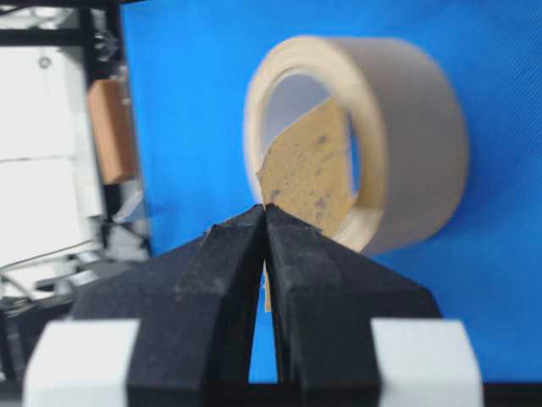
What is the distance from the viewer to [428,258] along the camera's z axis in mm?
264

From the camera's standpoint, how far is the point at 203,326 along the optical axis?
2.70 inches

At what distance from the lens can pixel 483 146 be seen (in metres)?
0.23

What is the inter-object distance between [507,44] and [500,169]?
0.05m

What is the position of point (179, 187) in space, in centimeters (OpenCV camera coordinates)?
(-7.6, -1.1, 49.4)

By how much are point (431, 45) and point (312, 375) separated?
0.686ft

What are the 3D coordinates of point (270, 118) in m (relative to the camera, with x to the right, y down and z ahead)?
(0.004, -0.041, 0.273)

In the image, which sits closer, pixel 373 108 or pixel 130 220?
pixel 373 108

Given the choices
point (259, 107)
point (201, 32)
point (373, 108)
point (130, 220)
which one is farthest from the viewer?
point (130, 220)

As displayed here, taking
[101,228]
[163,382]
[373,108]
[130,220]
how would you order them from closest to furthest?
[163,382] < [373,108] < [130,220] < [101,228]

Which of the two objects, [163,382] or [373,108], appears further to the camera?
[373,108]

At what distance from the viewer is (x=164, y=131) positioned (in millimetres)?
498

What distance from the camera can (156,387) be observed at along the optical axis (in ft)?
0.20

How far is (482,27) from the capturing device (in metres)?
0.22

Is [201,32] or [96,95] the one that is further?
[96,95]

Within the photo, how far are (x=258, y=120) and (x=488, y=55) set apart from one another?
112mm

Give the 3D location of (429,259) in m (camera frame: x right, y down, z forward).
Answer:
(0.082, 0.029, 0.263)

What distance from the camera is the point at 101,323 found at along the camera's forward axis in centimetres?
6.9

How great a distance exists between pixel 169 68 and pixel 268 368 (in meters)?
0.26

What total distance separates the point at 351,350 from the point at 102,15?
62.2cm

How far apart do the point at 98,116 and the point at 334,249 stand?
553 mm

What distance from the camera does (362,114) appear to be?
20.6cm

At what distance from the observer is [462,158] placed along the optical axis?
23.0cm
